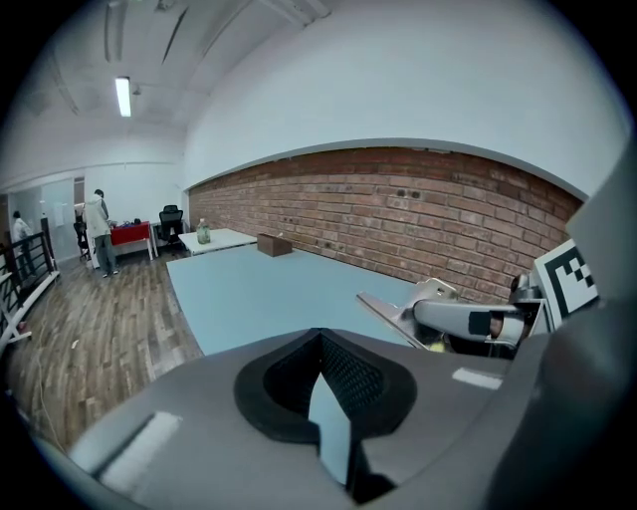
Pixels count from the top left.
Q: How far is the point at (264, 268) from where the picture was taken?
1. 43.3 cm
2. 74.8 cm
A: 2
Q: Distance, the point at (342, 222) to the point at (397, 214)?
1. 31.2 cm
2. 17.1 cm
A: 1
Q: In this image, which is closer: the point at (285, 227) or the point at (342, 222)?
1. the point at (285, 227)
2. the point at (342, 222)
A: 2
